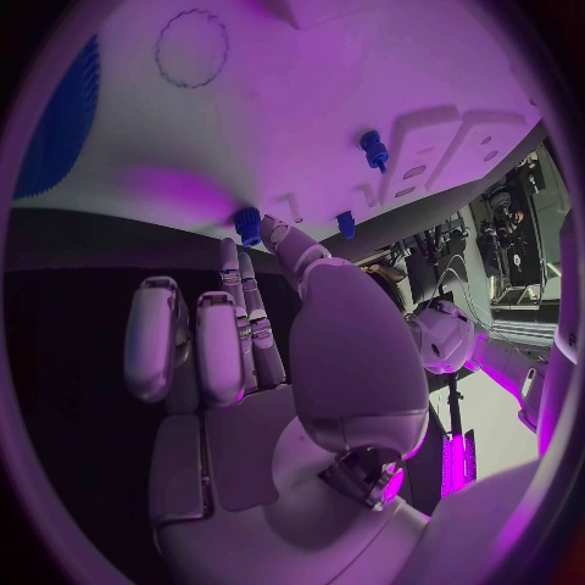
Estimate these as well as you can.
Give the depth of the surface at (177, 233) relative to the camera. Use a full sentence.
The distance from the camera to the surface at (177, 233) is 11.4cm.

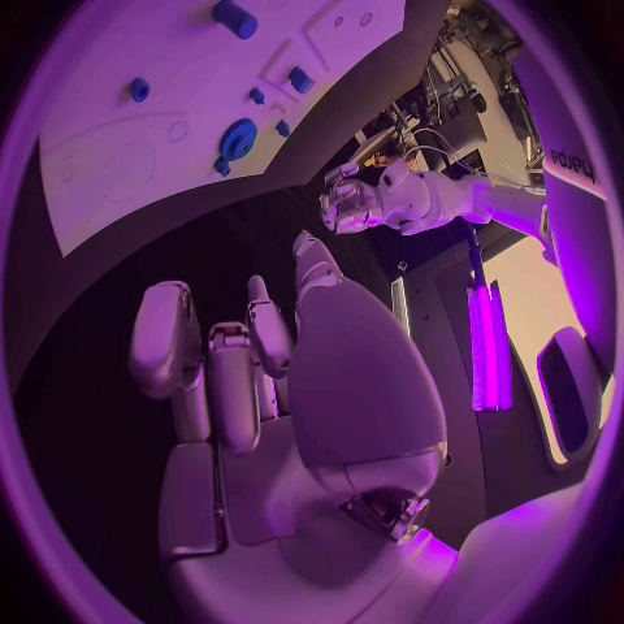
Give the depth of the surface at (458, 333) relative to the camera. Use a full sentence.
The distance from the camera to the surface at (458, 333) is 134.8cm.

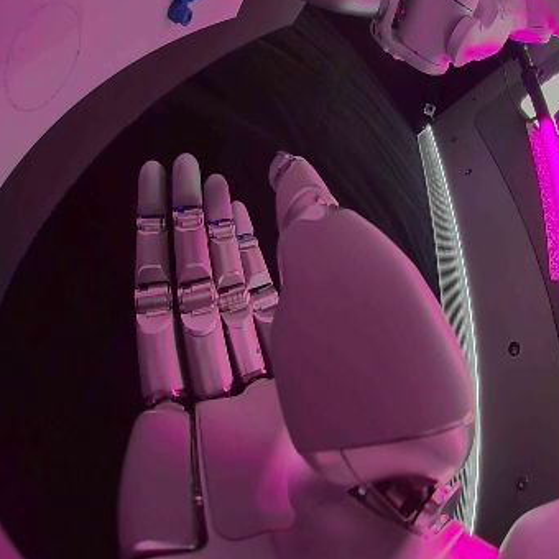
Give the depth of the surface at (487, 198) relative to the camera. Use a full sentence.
The distance from the camera to the surface at (487, 198) is 117.1cm.

